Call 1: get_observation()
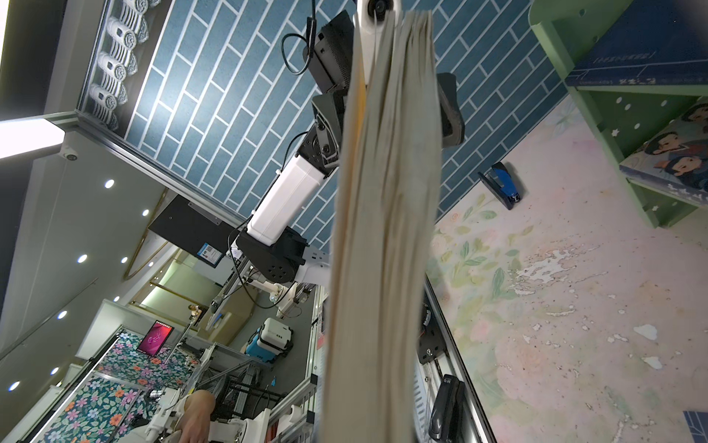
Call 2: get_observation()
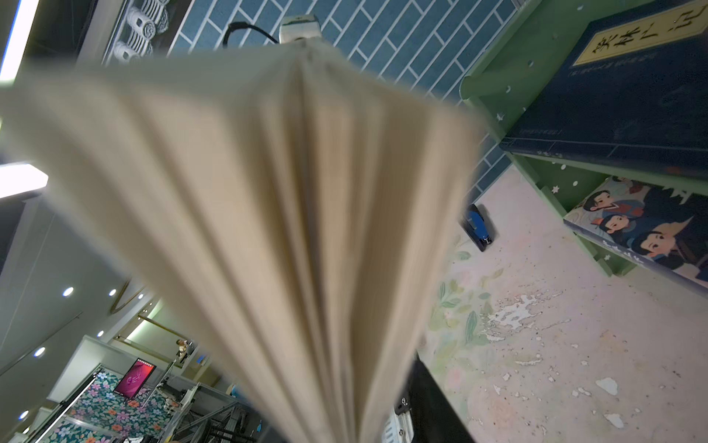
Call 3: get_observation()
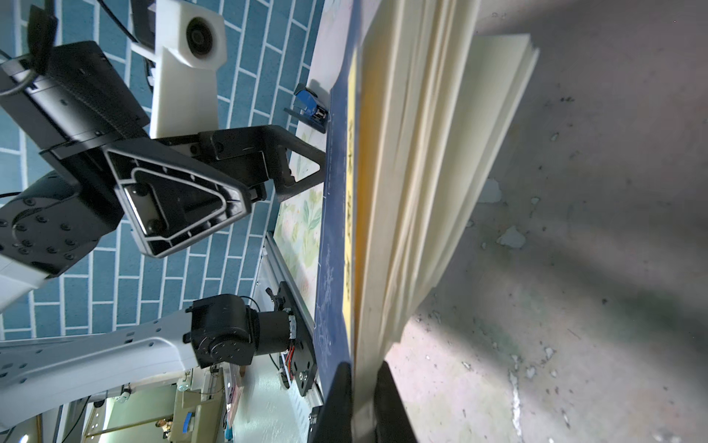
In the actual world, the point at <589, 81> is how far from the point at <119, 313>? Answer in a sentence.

The distance separating the point at <589, 81> and the point at <119, 313> is roughly 33.3 inches.

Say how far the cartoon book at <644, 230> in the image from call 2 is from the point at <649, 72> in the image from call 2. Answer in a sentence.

The direct distance between the cartoon book at <644, 230> in the image from call 2 and the point at <649, 72> in the image from call 2 works out to 5.8 inches.

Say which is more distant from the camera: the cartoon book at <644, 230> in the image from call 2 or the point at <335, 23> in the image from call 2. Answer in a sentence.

Between the point at <335, 23> in the image from call 2 and the cartoon book at <644, 230> in the image from call 2, the one that lies farther from the camera is the point at <335, 23> in the image from call 2.

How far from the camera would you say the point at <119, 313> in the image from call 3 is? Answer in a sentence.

The camera is separated from the point at <119, 313> in the image from call 3 by 22.6 inches.

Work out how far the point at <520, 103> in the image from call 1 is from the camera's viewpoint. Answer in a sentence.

The distance from the camera to the point at <520, 103> in the image from call 1 is 26.9 inches.

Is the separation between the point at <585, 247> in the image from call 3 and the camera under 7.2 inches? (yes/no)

yes

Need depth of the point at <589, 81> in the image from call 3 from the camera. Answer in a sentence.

The point at <589, 81> in the image from call 3 sits 5.4 inches from the camera.

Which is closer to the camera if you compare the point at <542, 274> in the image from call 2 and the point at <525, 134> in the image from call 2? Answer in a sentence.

The point at <542, 274> in the image from call 2 and the point at <525, 134> in the image from call 2 differ in depth, and the closer of them is the point at <525, 134> in the image from call 2.

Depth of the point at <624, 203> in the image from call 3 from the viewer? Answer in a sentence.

The picture puts the point at <624, 203> in the image from call 3 at a depth of 4.8 inches.

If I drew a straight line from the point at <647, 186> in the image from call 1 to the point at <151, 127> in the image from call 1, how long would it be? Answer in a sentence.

Going straight from the point at <647, 186> in the image from call 1 to the point at <151, 127> in the image from call 1 covers 38.3 inches.

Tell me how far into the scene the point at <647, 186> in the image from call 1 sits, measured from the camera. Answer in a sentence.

The camera depth at the point at <647, 186> in the image from call 1 is 11.3 inches.

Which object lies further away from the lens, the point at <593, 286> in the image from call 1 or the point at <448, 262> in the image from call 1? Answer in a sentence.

Of the pair the point at <593, 286> in the image from call 1 and the point at <448, 262> in the image from call 1, the one farther out is the point at <448, 262> in the image from call 1.

